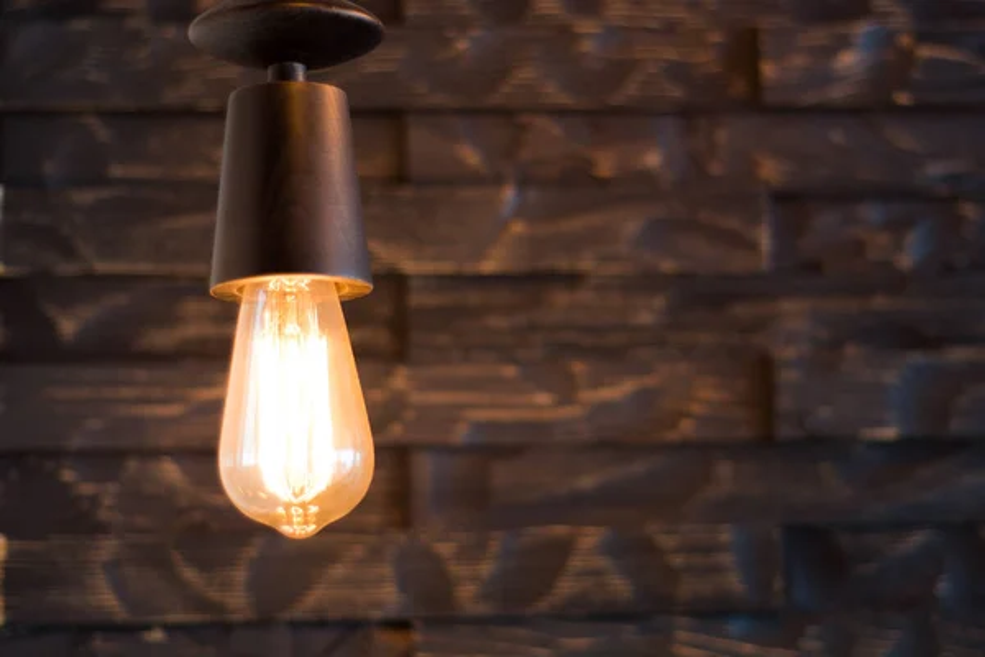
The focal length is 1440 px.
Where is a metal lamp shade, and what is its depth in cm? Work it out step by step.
Location: (289, 191)
Endpoints: (286, 82), (291, 273)
Size in the image = sqrt((291 - 286)^2 + (273 - 82)^2) = 191 px
True size ≈ 7.8 cm
Distance = focal length * true size / size in the image = 1440 * 7.8 / 191 = 58.8 cm
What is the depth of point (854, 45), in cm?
80.4
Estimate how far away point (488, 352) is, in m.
0.79
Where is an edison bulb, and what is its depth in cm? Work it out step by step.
Location: (294, 411)
Endpoints: (288, 280), (297, 536)
Size in the image = sqrt((297 - 288)^2 + (536 - 280)^2) = 256 px
True size ≈ 10.9 cm
Distance = focal length * true size / size in the image = 1440 * 10.9 / 256 = 61.3 cm
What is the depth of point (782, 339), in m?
0.79
